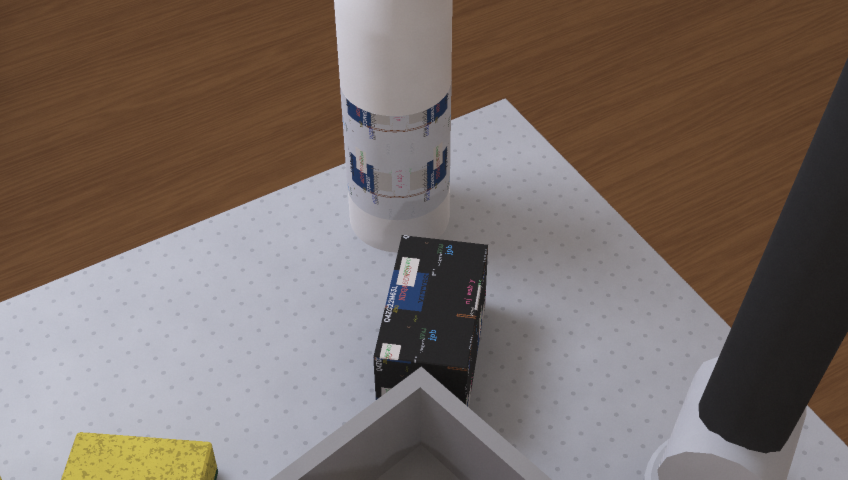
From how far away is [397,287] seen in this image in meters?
0.922

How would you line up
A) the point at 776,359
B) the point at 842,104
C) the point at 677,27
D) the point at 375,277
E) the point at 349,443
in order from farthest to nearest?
1. the point at 677,27
2. the point at 375,277
3. the point at 349,443
4. the point at 776,359
5. the point at 842,104

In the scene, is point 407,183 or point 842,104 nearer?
point 842,104

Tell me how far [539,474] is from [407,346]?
0.140 m

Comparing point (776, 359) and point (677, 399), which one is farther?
point (677, 399)

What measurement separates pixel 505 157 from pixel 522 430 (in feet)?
0.986

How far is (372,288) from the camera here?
1.019m

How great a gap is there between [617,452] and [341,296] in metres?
0.262

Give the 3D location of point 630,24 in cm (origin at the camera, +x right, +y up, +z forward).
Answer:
(39.1, 40.8, 231.1)

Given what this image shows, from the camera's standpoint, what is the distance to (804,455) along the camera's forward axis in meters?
0.906

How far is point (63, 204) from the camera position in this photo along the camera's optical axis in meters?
1.993

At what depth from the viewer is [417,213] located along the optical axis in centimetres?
101.6

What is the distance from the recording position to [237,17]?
2.332 meters

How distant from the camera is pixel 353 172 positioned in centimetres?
100.3

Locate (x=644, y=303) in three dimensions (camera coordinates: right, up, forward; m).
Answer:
(0.182, -0.052, 1.006)

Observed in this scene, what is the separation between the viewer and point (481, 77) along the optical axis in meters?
2.207

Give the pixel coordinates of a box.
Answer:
[433,314]

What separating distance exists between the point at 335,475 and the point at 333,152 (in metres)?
1.275
